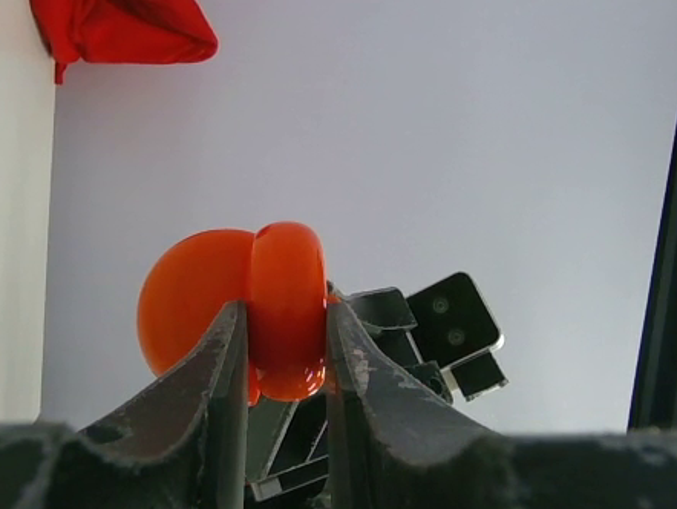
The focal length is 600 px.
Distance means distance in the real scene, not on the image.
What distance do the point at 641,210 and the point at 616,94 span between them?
190 millimetres

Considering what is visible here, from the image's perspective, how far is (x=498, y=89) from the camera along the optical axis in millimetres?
880

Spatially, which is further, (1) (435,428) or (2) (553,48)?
(2) (553,48)

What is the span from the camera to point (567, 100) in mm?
916

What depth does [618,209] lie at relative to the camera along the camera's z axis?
969 millimetres

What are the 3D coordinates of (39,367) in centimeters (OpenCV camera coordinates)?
(-35.3, 13.3, 68.1)

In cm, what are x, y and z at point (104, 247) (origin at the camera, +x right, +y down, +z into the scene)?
(-30.1, -0.9, 75.0)

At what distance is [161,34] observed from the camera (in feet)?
1.981

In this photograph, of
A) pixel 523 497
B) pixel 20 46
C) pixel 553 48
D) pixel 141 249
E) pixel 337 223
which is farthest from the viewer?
pixel 553 48

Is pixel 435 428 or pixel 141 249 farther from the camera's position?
pixel 141 249

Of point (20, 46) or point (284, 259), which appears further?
point (20, 46)

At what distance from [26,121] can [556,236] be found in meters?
0.756

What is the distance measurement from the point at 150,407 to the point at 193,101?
727 millimetres

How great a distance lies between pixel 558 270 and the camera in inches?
37.55

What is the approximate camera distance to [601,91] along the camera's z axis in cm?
93.1

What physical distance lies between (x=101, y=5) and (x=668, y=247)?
2.152 m

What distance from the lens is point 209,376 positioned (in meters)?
0.095

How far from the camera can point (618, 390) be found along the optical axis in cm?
101.9

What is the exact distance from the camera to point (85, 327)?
75.8 centimetres

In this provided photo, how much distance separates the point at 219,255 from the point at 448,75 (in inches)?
29.77

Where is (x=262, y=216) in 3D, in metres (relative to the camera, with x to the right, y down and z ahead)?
(-0.104, -0.051, 0.805)

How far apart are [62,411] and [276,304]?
0.742 meters

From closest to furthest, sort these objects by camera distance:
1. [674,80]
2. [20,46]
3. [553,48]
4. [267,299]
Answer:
[267,299] → [20,46] → [553,48] → [674,80]
